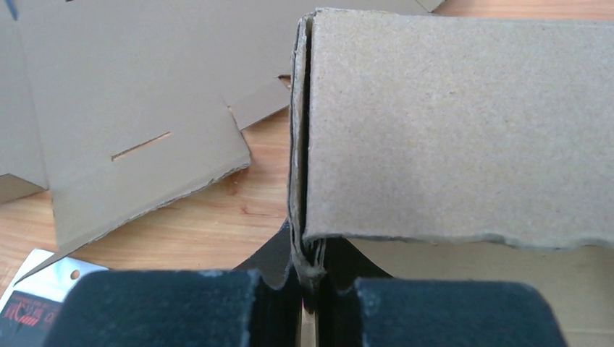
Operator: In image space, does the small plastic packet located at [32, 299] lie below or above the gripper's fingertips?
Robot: Below.
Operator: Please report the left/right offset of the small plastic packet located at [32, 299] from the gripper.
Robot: 22.0 cm to the left.
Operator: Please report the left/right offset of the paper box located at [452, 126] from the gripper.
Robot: 3.4 cm to the right.
